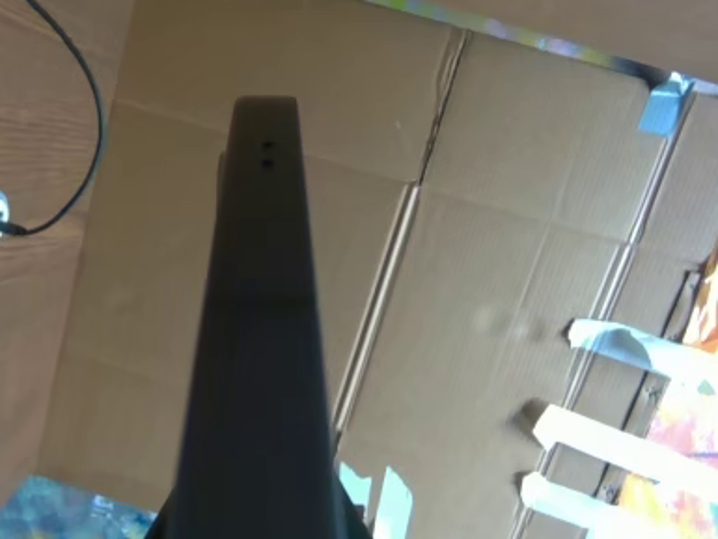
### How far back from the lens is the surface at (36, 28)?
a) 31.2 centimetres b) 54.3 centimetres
b

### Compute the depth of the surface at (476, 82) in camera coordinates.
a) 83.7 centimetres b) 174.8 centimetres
a

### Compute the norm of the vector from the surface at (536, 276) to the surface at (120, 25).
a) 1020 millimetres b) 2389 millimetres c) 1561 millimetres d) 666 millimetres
d

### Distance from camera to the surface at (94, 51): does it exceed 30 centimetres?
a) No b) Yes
b

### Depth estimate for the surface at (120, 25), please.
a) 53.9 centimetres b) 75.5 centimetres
b

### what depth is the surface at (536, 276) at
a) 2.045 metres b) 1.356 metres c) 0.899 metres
c

